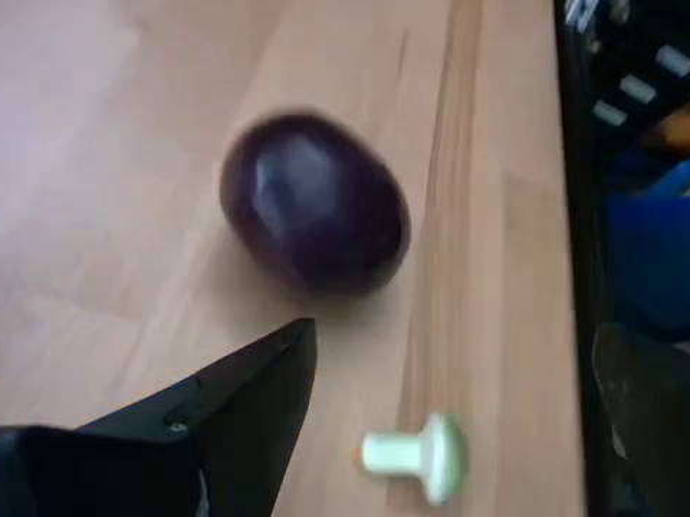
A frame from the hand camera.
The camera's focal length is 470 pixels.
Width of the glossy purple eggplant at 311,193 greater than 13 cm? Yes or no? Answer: No.
